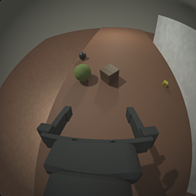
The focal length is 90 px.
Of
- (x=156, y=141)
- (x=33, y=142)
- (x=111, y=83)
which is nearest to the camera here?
(x=156, y=141)

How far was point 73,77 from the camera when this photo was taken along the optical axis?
0.363 m

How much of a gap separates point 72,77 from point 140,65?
0.317m

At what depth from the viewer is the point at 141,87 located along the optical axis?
295mm

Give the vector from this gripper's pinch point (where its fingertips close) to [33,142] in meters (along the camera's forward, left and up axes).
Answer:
(0.775, 0.942, -0.611)

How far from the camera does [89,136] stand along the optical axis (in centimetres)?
22.7

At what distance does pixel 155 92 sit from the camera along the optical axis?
27.6 cm

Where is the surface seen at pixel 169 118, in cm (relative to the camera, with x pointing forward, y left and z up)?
(21.5, -23.3, -6.9)

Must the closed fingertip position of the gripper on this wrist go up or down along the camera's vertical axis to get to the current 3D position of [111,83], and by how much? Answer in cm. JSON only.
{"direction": "up", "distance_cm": 7.4}

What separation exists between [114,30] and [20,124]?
197.8cm

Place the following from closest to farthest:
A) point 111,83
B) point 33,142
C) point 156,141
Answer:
point 156,141 < point 111,83 < point 33,142

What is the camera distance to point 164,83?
0.899 feet

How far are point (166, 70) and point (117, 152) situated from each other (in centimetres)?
46.9

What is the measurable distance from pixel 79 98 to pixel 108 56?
0.922ft

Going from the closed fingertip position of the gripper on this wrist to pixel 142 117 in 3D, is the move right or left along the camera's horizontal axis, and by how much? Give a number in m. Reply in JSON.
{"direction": "right", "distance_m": 0.131}

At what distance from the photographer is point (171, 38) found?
45.6 centimetres

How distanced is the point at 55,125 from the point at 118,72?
26.4cm

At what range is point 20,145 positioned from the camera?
0.890 metres

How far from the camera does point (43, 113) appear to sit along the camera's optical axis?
3.831 feet

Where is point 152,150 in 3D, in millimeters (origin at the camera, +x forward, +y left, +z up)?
(178, -146, -146)

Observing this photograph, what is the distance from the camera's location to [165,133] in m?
0.195

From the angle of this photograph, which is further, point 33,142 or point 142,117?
point 33,142

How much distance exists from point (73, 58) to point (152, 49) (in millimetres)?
1815

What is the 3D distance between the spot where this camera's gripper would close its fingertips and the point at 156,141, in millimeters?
196

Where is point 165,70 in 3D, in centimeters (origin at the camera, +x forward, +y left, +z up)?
(33.7, -33.5, 14.2)
